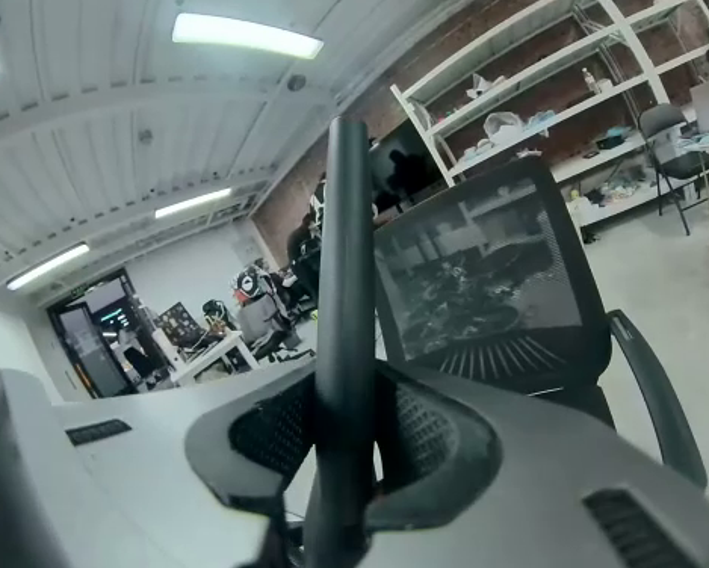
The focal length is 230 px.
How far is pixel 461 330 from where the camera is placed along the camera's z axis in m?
0.510

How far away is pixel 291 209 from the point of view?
4319 millimetres

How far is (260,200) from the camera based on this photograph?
182.38 inches

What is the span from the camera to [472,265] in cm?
47.9

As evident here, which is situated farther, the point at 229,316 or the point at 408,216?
the point at 229,316

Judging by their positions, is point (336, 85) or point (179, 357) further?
point (336, 85)

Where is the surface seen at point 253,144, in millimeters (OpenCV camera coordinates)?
(-1577, -2127, 2939)

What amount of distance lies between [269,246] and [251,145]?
9.198 feet

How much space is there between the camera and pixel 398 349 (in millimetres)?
584

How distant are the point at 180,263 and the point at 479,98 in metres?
5.612

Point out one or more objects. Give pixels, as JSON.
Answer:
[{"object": "nozzle", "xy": [346, 310]}]

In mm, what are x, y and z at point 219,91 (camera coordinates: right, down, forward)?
(-1271, -1764, 1487)

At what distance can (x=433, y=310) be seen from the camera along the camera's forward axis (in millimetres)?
542

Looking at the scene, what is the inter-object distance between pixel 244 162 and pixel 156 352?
163.25 inches

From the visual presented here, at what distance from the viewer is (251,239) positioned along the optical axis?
524.2 cm

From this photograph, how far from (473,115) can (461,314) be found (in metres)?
2.446

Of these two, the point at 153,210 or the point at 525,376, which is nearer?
the point at 525,376

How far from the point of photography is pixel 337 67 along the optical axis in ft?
7.055
